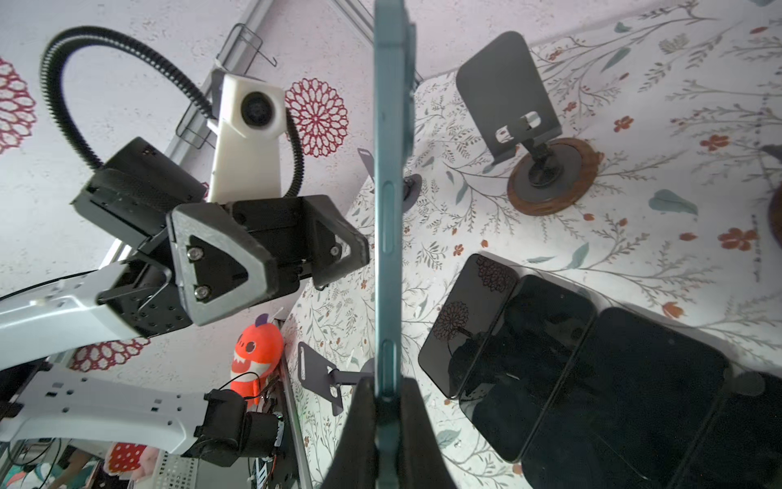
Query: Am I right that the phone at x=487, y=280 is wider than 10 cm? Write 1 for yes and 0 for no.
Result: 0
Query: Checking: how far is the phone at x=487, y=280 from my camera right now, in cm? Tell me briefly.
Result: About 31.1 cm from the camera.
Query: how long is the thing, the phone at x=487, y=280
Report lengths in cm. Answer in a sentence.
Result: I'd put the phone at x=487, y=280 at 14.8 cm.
